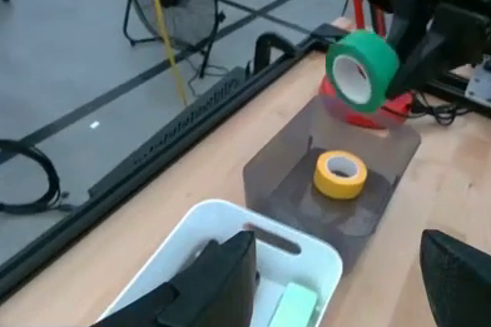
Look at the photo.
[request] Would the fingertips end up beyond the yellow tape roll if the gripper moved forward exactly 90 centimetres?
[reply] yes
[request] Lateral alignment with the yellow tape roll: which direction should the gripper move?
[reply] right
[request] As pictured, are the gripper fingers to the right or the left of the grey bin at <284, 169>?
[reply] right
